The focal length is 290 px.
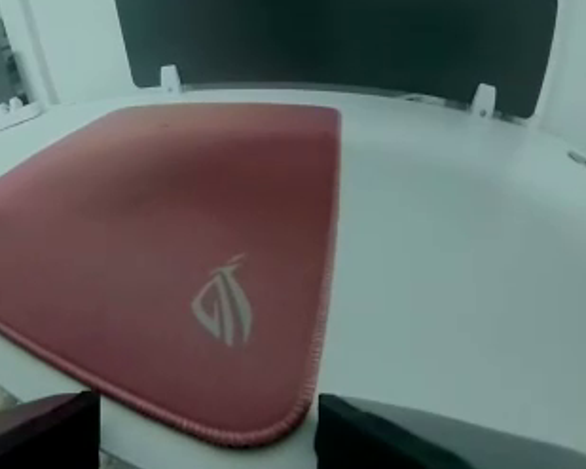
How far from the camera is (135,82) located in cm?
52.1

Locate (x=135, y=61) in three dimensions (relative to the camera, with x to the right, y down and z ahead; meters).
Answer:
(-0.304, -0.373, 0.492)

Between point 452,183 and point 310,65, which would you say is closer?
point 452,183

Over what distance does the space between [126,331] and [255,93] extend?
0.499m

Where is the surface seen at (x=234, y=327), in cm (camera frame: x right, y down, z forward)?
(-2.7, 4.5, 13.2)

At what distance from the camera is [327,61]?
490 mm

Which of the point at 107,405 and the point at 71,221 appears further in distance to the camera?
the point at 71,221

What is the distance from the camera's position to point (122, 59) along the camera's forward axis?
583 millimetres

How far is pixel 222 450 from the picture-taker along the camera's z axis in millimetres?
90

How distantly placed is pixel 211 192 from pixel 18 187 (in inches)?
9.33

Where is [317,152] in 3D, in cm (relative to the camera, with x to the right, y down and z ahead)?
(2.7, -8.3, 29.7)

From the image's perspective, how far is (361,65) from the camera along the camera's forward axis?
0.490 metres

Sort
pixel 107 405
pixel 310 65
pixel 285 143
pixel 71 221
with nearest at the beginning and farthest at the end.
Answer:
pixel 107 405 < pixel 71 221 < pixel 285 143 < pixel 310 65

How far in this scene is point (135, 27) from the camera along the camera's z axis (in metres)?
0.446

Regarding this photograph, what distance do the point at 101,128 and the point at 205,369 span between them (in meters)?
0.428

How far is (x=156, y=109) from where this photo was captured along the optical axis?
1.417 feet

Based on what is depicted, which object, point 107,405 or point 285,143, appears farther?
point 285,143

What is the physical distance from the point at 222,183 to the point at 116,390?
0.180 meters

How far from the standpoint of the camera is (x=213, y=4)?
0.428 meters

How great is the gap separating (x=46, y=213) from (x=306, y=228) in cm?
22.0

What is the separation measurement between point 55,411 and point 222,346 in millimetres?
79

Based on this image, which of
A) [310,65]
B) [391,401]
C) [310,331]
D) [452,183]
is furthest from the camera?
[310,65]

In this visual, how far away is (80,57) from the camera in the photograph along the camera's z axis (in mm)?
568
